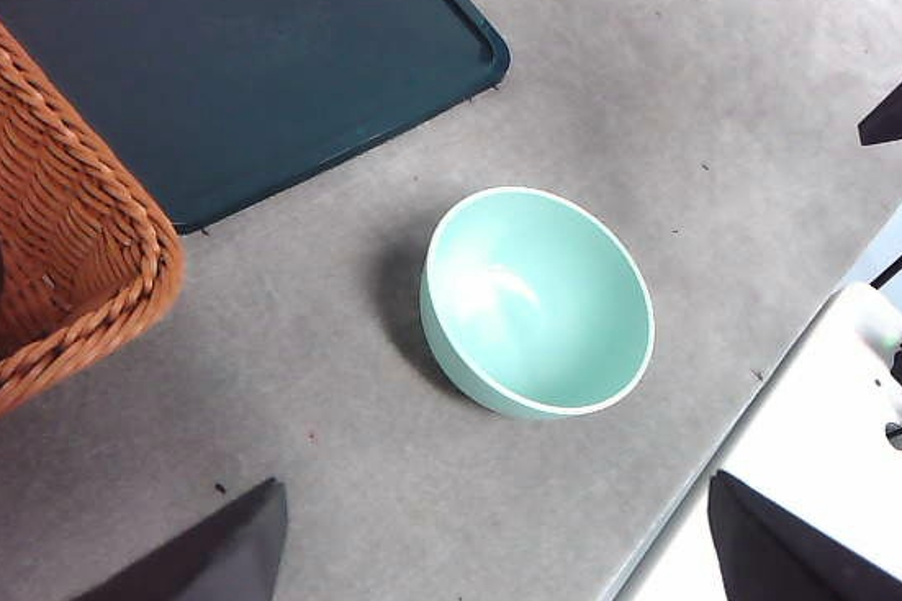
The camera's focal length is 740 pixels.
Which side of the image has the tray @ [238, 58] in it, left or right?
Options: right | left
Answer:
left
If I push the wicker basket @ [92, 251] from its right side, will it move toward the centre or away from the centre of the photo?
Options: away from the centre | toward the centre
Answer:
away from the centre
